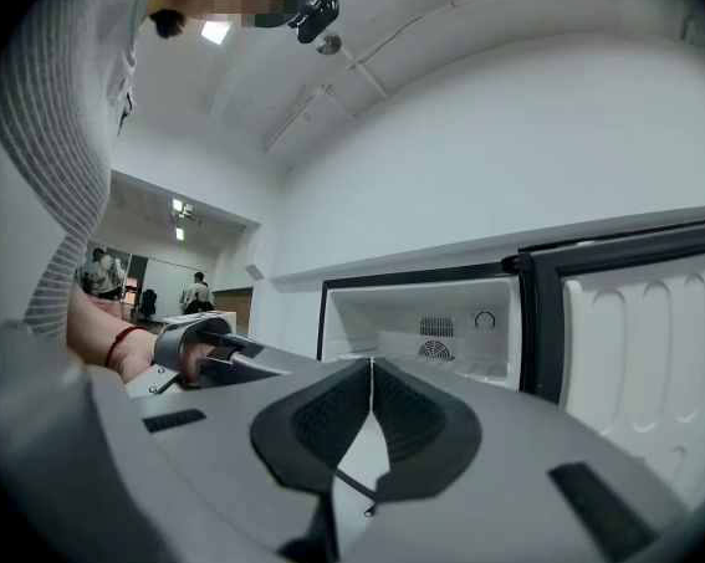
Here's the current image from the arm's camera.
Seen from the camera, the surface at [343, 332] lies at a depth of 0.47 meters.
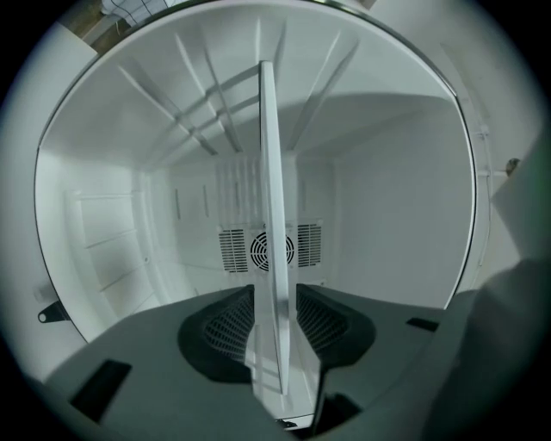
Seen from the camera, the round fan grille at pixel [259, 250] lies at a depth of 0.23 meters.
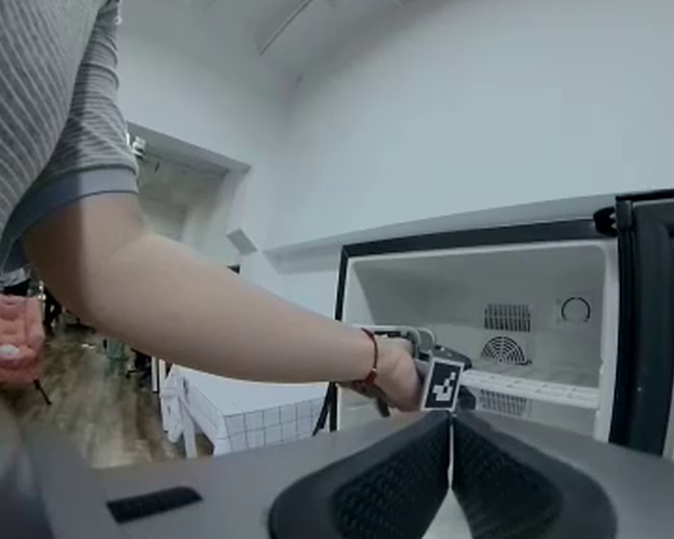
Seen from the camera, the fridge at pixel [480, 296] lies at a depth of 0.47 meters.
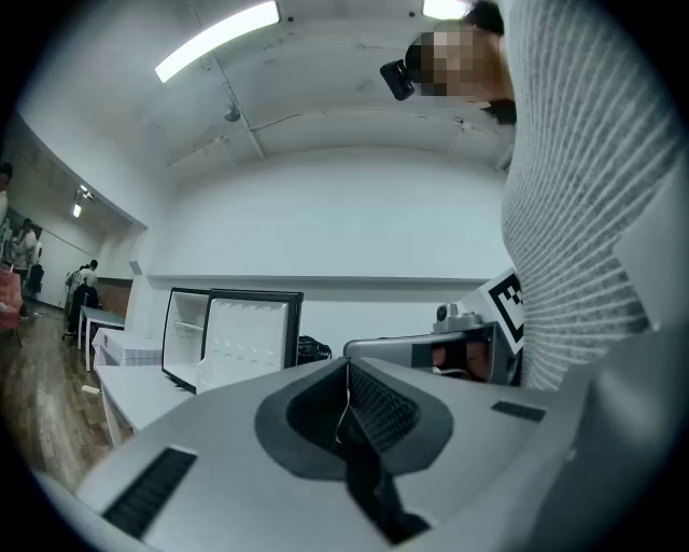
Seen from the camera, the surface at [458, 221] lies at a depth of 1.27 meters.
